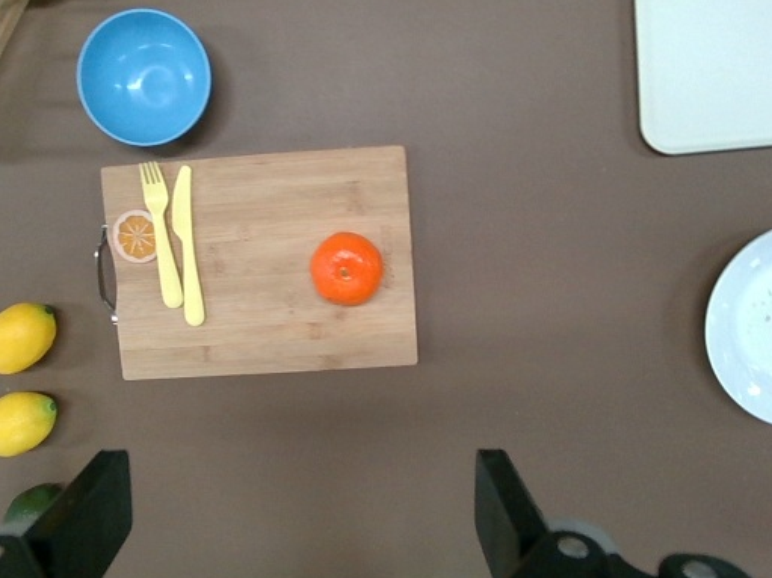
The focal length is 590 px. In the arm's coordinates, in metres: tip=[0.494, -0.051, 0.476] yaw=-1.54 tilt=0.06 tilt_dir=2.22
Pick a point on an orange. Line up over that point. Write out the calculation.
Orange: pixel (345, 264)
Where the gripper would land: (353, 252)
Offset right in the picture ≈ -0.008 m
Offset up in the picture ≈ -0.012 m
Picture right, in the arm's axes = (cos(yaw), sin(yaw)) = (cos(-1.54), sin(-1.54)) = (0.031, -1.000)
Picture up, in the arm's axes = (-sin(yaw), cos(yaw)) = (1.000, 0.031)
Move = offset right * picture right + offset up * picture up = -0.008 * (0.031, -1.000) + (-0.012) * (1.000, 0.031) = (-0.012, 0.008) m
Target = tip + move = (0.494, -0.051) + (-0.012, 0.008) = (0.482, -0.043) m
Length of the move = sqrt((-0.012)^2 + 0.008^2) = 0.014 m
Already lined up (within 0.02 m)? 0.014 < 0.02, so yes
